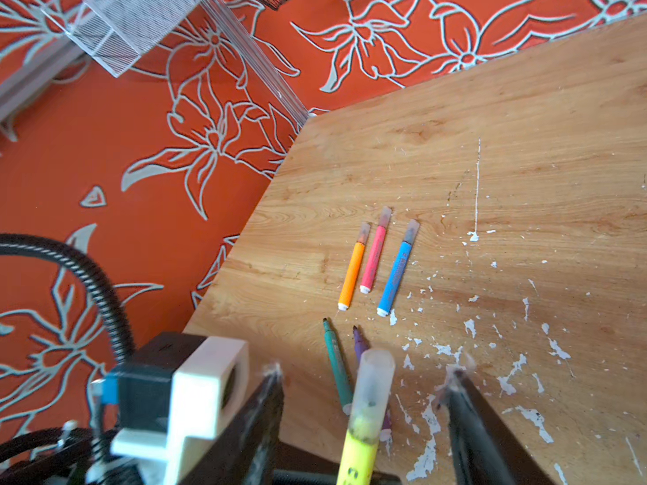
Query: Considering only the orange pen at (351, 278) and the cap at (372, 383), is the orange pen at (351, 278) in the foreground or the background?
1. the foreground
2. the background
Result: 2.
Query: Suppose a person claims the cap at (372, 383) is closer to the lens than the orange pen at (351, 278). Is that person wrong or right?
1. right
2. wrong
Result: 1.
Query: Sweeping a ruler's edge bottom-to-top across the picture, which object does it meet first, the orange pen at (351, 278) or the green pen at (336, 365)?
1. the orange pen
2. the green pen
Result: 2.
